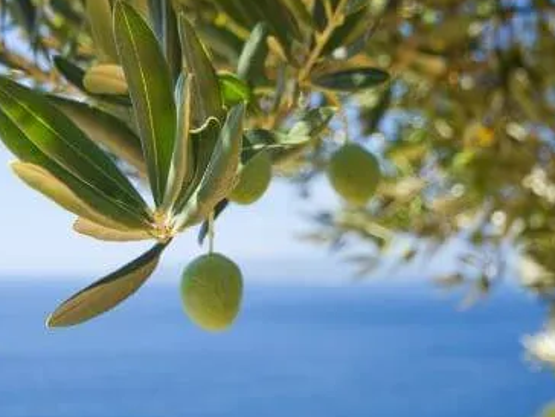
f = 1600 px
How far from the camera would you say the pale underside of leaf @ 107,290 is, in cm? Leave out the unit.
37.9
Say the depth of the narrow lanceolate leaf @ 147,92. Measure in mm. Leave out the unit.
390
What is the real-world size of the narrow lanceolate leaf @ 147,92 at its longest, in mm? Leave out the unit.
48
